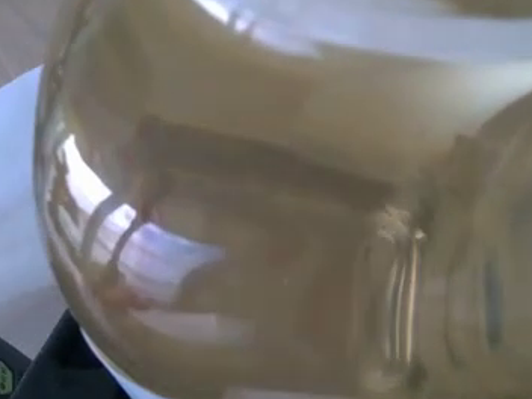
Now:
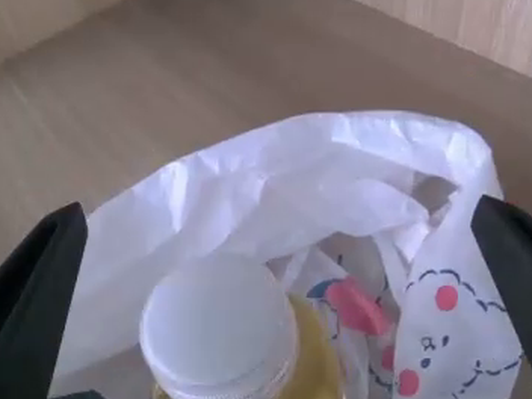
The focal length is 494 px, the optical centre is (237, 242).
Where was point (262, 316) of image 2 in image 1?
out of view
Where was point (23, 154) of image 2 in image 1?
out of view
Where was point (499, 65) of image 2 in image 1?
out of view
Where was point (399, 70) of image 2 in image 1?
out of view
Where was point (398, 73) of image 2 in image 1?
out of view
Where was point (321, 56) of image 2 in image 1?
out of view
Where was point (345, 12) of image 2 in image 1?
out of view
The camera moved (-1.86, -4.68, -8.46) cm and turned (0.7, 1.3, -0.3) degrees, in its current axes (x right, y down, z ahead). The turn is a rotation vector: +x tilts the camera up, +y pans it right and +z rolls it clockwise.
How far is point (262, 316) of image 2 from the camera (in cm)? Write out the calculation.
Match in image 1: out of view, so can't triangulate
Depth ≈ 11.6 cm
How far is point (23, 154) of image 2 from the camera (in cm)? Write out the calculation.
Match in image 1: out of view, so can't triangulate
Depth ≈ 45.1 cm
